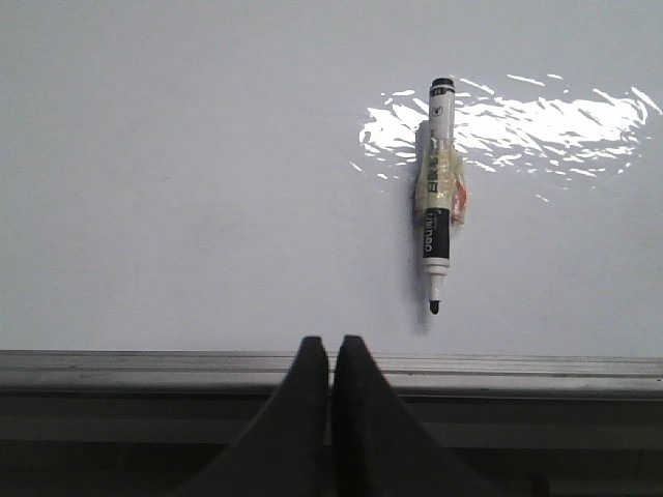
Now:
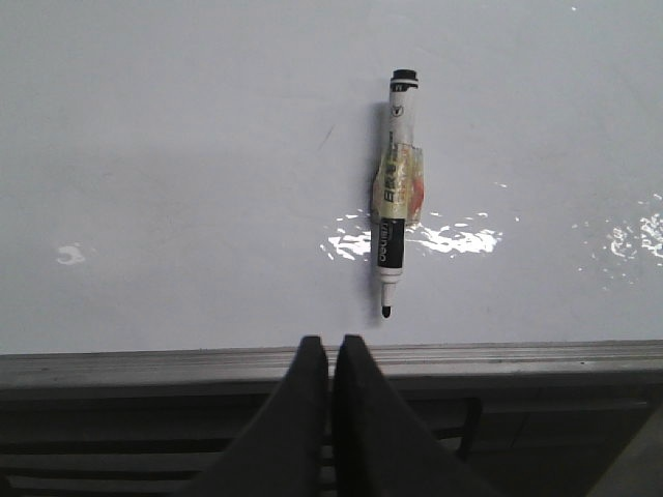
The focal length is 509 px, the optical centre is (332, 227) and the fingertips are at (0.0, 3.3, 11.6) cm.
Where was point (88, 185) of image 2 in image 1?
[146, 189]
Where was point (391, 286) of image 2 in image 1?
[438, 278]
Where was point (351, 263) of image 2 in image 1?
[395, 265]
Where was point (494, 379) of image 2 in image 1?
[560, 398]
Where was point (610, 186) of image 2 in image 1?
[654, 197]
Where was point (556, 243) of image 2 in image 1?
[609, 251]
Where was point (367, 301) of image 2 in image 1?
[412, 306]
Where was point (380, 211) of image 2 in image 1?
[424, 204]
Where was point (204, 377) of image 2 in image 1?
[237, 380]
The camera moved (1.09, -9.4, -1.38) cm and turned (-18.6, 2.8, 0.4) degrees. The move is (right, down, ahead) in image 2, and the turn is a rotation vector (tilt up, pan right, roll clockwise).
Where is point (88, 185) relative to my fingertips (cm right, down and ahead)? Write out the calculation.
Same point in image 1: (146, 189)
Lens distortion: small
Without the rotation = (146, 189) rotated by (18.6, -2.8, -0.4) degrees = (99, 11)
Shift in y = 11 - 185 = -174 px
Pixels from centre = 11 - 227 = -216 px
Depth = (focal length * move down - pixels from centre * move ahead) / shift = (509 * (-9.4) - (-216) * (-1.38)) / (-174) = (-4784.6 - 298.08) / (-174) = -5082.68 / (-174) = 29.2 cm
Right of the camera ≈ -13.8 cm
Down from the camera ≈ -2.4 cm
Offset = (right, down, depth) - fingertips = (-13.8, -2.4, 29.2) - (0.0, 3.3, 11.6) = (-13.8, -5.7, 17.6) cm
Between the fingers? no
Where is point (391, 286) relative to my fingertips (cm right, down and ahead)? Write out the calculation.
Same point in image 1: (438, 278)
Lens distortion: small
Without the rotation = (438, 278) rotated by (18.6, -2.8, -0.4) degrees = (414, 110)
Shift in y = 110 - 286 = -176 px
Pixels from centre = 110 - 227 = -117 px
Depth = (focal length * move down - pixels from centre * move ahead) / shift = (509 * (-9.4) - (-117) * (-1.38)) / (-176) = (-4784.6 - 161.46) / (-176) = -4946.06 / (-176) = 28.1 cm
Right of the camera = (x - centre x) * depth / focal length = (391 - 332) * 28.1 / 509 = 3.3 cm
Down from the camera = (y - centre y) * depth / focal length = (286 - 227) * 28.1 / 509 = 3.3 cm
Offset = (right, down, depth) - fingertips = (3.3, 3.3, 28.1) - (0.0, 3.3, 11.6) = (3.3, 0.0, 16.5) cm
Between the fingers? no
